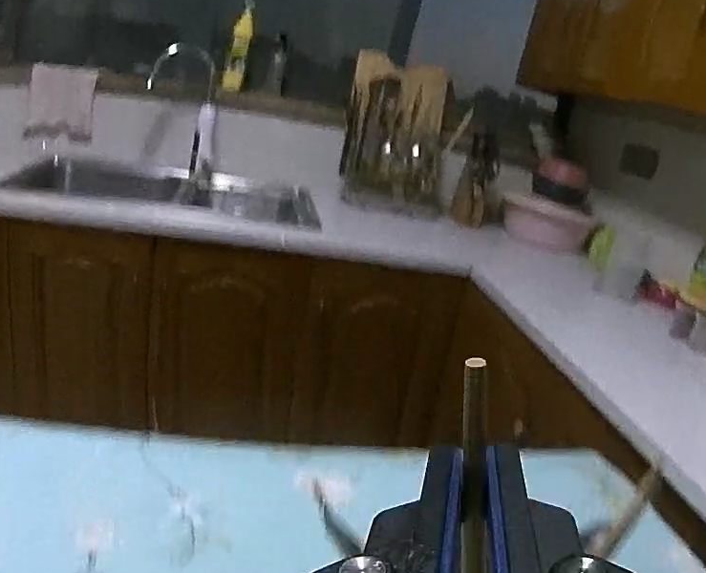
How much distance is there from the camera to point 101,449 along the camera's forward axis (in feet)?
1.823

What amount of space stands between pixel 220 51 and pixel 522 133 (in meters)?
1.060

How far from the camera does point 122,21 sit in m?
1.659

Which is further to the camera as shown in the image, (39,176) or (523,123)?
(523,123)

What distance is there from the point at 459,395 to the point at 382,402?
0.209 m

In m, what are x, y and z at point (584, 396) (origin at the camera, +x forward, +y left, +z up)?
(0.853, -0.355, -0.172)

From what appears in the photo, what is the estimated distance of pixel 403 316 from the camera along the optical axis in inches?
54.09

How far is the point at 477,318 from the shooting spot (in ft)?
4.222

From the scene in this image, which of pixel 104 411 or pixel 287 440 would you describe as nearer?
pixel 104 411

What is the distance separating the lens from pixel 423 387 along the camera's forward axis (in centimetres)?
145.4

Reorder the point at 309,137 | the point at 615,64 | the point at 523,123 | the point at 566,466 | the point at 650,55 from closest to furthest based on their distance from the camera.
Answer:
the point at 566,466
the point at 650,55
the point at 615,64
the point at 309,137
the point at 523,123

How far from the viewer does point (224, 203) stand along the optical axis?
1.448 metres

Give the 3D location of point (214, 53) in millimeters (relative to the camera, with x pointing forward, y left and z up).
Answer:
(1702, 452, 715)

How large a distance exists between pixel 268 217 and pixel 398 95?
1.644 feet

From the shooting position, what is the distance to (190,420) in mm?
1381

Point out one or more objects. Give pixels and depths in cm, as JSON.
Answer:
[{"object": "L-shaped white counter", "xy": [590, 331], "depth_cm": 103.6}, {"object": "utensil rack", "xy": [398, 149], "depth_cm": 159.5}, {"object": "light-blue floral cloth", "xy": [111, 560], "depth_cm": 42.8}, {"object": "sink", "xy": [161, 185], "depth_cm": 151.3}]

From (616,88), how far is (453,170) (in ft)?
2.037

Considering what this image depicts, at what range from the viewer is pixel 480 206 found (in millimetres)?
1692
